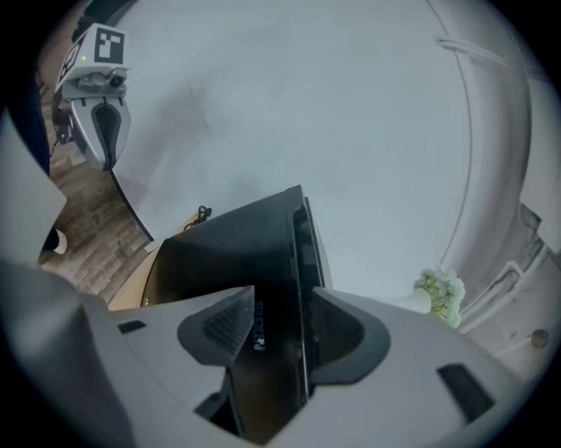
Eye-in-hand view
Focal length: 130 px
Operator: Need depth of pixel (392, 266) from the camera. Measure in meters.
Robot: approximately 0.709 m
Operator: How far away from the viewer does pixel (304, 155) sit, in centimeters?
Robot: approximately 43.6 cm
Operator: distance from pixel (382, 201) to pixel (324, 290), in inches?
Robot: approximately 22.9 in
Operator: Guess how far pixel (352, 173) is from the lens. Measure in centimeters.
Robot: approximately 45.0 cm
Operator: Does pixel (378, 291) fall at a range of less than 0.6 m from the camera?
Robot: no
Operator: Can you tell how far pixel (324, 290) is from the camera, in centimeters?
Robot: approximately 9.9 cm
